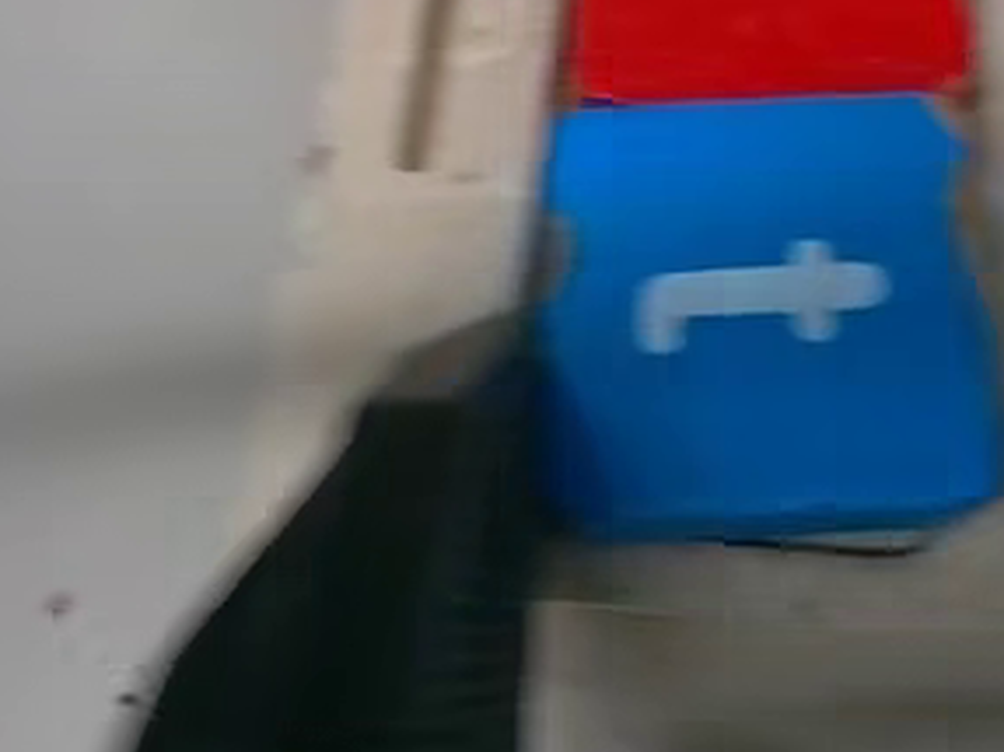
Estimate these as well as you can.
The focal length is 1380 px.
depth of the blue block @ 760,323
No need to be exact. 10 cm
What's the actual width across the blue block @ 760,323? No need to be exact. 3 cm
